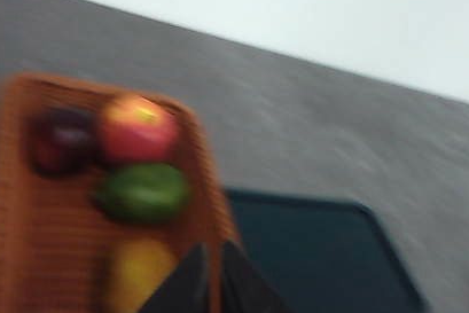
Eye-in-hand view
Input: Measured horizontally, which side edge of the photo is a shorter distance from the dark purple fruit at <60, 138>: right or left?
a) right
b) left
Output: b)
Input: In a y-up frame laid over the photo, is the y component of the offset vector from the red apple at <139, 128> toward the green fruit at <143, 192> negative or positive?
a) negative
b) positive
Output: a)
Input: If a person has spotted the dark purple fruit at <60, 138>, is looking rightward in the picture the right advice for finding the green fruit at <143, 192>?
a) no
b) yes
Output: b)
